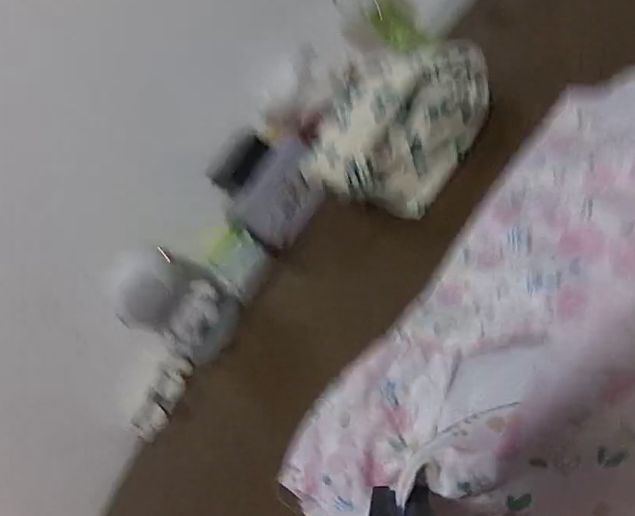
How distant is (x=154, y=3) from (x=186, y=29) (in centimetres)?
4.8

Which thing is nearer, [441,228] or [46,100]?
[441,228]

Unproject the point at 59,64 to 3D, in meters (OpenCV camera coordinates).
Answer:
(-0.281, -0.216, 0.556)

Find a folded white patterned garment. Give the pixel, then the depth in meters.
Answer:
(407, 131), 0.413 meters

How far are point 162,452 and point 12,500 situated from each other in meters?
0.250

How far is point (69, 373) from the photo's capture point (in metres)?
0.611

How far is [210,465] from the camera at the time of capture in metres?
0.438

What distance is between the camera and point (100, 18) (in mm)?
562

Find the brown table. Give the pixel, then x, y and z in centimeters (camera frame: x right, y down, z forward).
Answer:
(399, 286), at (5.2, 1.8, 36.3)

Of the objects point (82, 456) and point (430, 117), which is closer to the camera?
point (430, 117)

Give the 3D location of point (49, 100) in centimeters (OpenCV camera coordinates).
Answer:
(-29.0, -17.8, 56.1)

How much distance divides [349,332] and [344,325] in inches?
0.47

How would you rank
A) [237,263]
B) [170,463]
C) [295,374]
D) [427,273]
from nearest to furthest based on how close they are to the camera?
1. [427,273]
2. [295,374]
3. [170,463]
4. [237,263]

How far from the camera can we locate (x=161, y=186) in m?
0.618

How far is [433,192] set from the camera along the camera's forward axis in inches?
15.77

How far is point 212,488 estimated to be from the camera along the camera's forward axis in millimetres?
415

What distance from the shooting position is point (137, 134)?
0.600 m

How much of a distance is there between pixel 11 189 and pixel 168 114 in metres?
0.187

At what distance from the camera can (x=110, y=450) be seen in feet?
2.094
